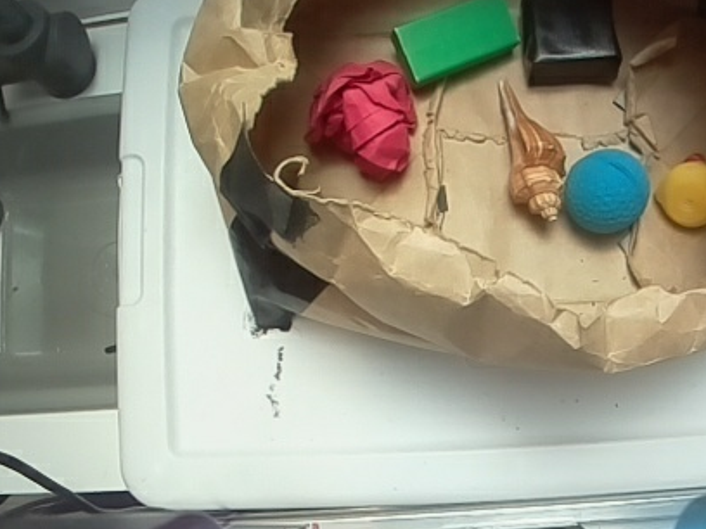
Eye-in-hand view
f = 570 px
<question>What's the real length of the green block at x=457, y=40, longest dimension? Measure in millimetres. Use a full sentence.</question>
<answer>Tip to tip, the green block at x=457, y=40 measures about 63 mm.</answer>
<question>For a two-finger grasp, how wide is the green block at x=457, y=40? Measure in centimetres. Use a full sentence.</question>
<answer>Side to side, the width of the green block at x=457, y=40 is about 3.4 cm.</answer>
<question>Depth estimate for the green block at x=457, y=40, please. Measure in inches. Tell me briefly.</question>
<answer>The depth of the green block at x=457, y=40 is 11.5 in.</answer>
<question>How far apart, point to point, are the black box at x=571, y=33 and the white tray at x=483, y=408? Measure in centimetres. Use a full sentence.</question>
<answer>The vector from the black box at x=571, y=33 to the white tray at x=483, y=408 has a length of 19.5 cm.</answer>
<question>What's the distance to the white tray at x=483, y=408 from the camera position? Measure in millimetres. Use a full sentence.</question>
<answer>In camera coordinates, the white tray at x=483, y=408 has a depth of 285 mm.</answer>
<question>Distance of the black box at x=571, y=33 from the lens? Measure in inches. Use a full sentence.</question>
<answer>The range from the camera to the black box at x=571, y=33 is 11.2 in.</answer>
